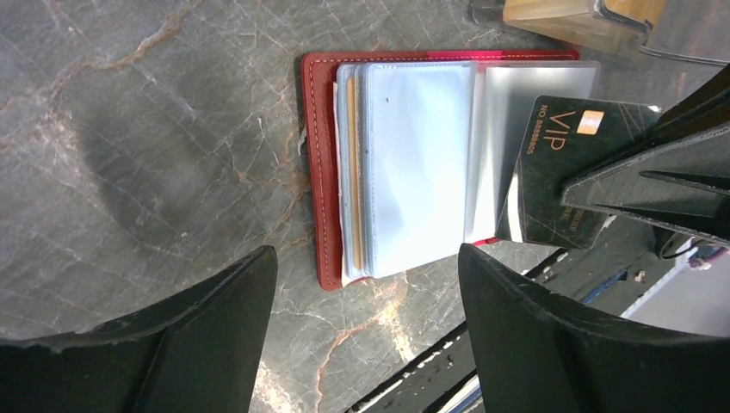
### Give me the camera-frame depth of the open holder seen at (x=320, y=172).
153 millimeters

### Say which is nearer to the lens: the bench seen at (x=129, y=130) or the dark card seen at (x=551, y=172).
The bench

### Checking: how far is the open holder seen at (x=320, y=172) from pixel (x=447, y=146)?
60 millimeters

